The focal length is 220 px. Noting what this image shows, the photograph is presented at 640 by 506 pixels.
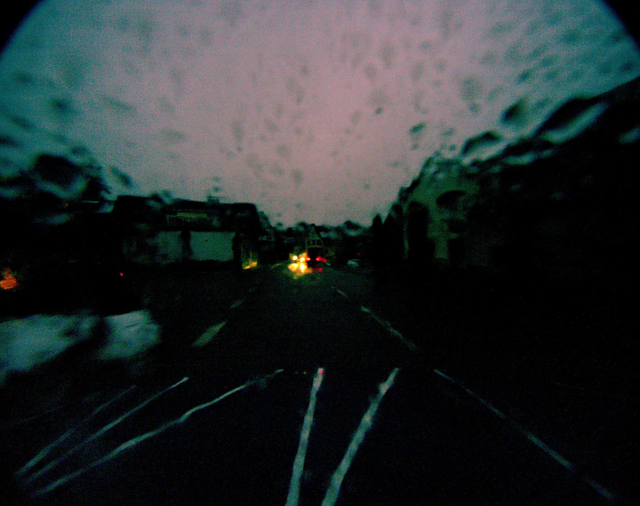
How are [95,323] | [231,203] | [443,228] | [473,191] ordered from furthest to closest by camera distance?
[231,203], [443,228], [473,191], [95,323]

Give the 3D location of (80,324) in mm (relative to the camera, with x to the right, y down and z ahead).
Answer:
(-5093, 1461, 4763)

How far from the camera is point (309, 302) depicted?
7.88 metres

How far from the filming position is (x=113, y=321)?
18.9 feet

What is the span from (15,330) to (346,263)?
28.8 metres

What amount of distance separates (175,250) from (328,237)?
158ft

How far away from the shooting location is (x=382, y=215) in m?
15.8

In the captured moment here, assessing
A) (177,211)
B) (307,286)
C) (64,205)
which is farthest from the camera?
(64,205)

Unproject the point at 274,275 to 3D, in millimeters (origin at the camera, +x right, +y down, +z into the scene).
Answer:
(-3735, 1611, 18146)

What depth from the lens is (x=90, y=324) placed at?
4.68 m

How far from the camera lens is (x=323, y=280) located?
1424 cm

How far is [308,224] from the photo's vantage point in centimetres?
5872

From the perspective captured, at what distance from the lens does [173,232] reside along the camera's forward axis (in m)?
20.7

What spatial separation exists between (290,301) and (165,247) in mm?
18052

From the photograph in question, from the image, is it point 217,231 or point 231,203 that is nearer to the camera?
point 217,231

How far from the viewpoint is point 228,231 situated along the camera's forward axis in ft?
75.0

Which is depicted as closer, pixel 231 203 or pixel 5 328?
pixel 5 328

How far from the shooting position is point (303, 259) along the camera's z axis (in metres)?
41.8

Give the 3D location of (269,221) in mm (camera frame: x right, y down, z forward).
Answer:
(-11546, -7750, 50449)

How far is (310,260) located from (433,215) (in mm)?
19733

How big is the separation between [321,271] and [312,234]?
35351 millimetres

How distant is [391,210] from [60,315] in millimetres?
43052

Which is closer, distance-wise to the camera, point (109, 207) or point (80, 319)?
point (80, 319)
